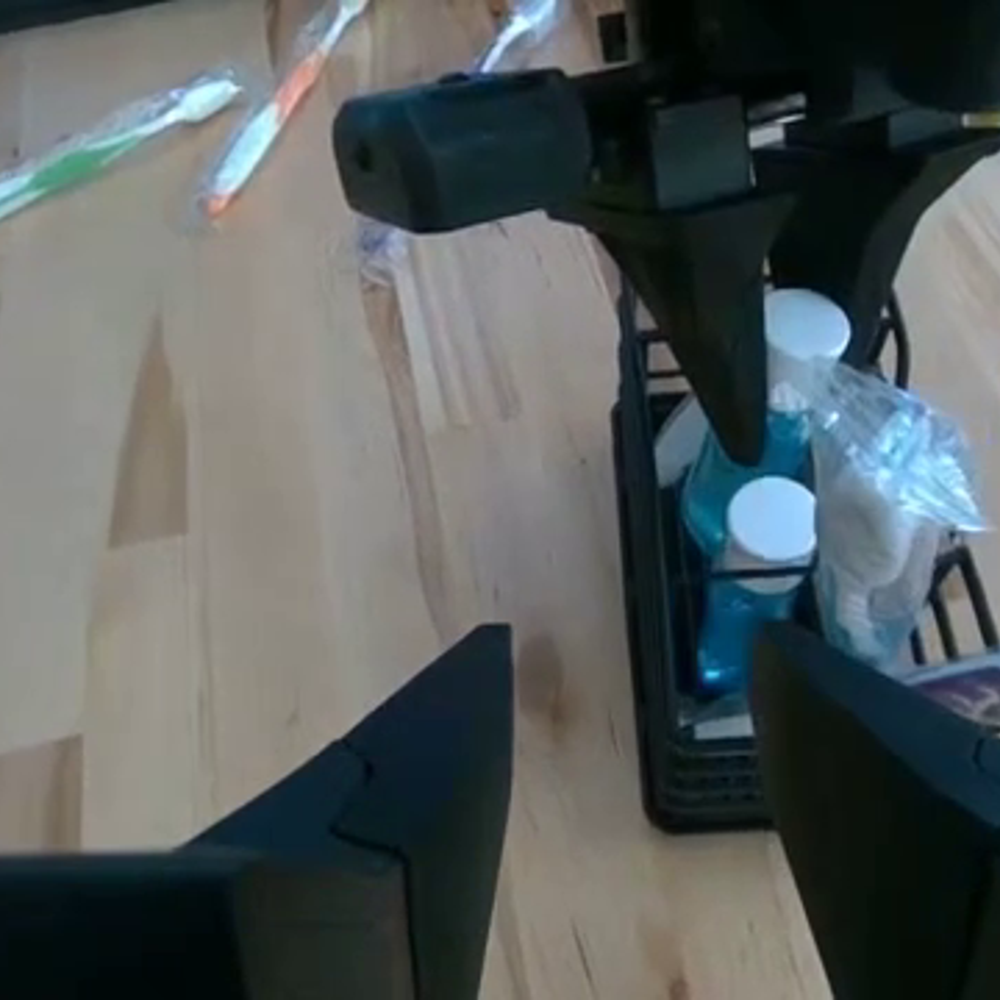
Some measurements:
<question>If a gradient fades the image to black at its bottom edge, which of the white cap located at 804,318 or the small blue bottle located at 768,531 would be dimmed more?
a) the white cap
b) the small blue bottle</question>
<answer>b</answer>
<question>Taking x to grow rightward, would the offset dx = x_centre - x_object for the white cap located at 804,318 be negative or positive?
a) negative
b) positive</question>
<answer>a</answer>
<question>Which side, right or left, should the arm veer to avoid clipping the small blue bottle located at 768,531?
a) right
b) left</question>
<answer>b</answer>
